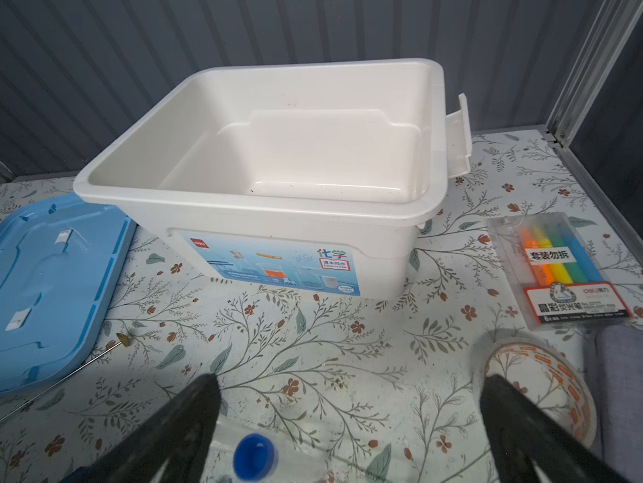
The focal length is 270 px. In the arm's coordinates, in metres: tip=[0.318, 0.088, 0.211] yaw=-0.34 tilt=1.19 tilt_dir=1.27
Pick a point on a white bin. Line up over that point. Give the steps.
White bin: pixel (285, 170)
Where the gripper would land: (371, 451)
Offset right in the image: about -0.120 m
Offset up in the image: about 0.350 m
Image right, in the arm's axes = (cos(yaw), sin(yaw)) = (cos(-0.34), sin(-0.34)) = (0.943, -0.333)
Image up, in the arm's axes = (-sin(yaw), cos(yaw)) = (0.333, 0.943)
Move = offset right * image right + offset up * image up = -0.120 * (0.943, -0.333) + 0.350 * (0.333, 0.943) = (0.003, 0.370) m
Goal = tip + move = (0.318, 0.088) + (0.003, 0.370) = (0.321, 0.458) m
Length of the move = sqrt(0.003^2 + 0.370^2) = 0.370 m
Lined up before the move (within 0.02 m)? 0.370 >= 0.02, so no
